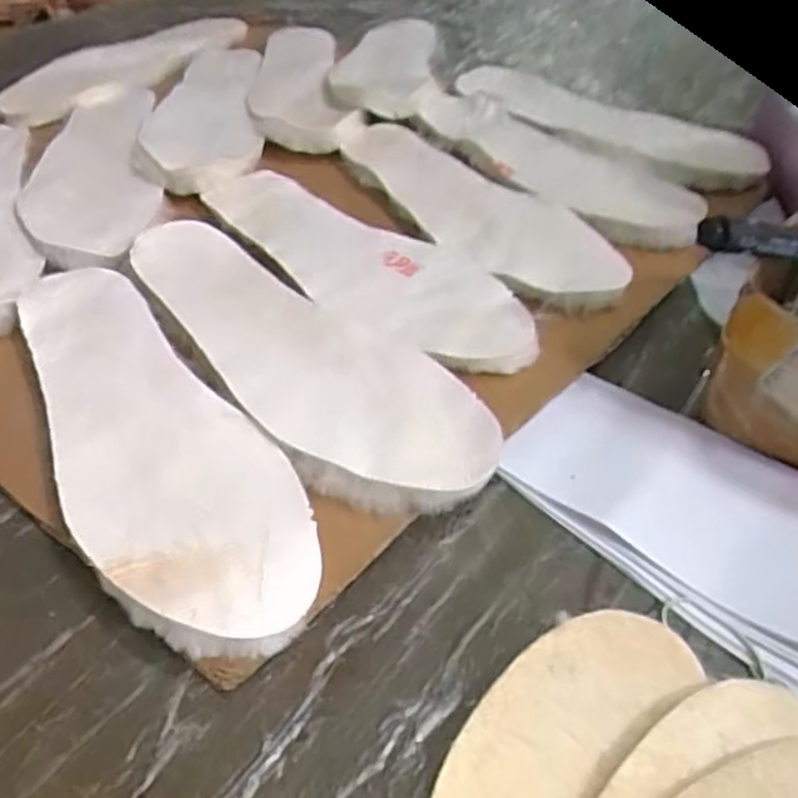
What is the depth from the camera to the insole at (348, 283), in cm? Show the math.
Edges: (207, 191), (538, 354)
Actual size across the line of sight ≈ 23.7 cm
Apparent size = √((538 − 207)² + (354 − 191)²) = 369 px
Focal length ≈ 760 px
Depth = focal length × actual size ÷ apparent size = 760 × 23.7 ÷ 369 = 48.8 cm
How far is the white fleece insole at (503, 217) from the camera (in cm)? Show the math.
Edges: (340, 146), (626, 288)
Actual size across the line of sight ≈ 22.6 cm
Apparent size = √((626 − 340)² + (288 − 146)²) = 319 px
Depth = focal length × actual size ÷ apparent size = 760 × 22.6 ÷ 319 = 53.8 cm
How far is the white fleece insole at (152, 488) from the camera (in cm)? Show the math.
Edges: (17, 301), (303, 621)
Actual size across the line of sight ≈ 21.2 cm
Apparent size = √((303 − 17)² + (621 − 301)²) = 429 px
Depth = focal length × actual size ÷ apparent size = 760 × 21.2 ÷ 429 = 37.6 cm
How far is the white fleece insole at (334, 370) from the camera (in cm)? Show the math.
Edges: (128, 260), (490, 478)
Actual size across the line of sight ≈ 23.4 cm
Apparent size = √((490 − 128)² + (478 − 260)²) = 423 px
Depth = focal length × actual size ÷ apparent size = 760 × 23.4 ÷ 423 = 42.0 cm
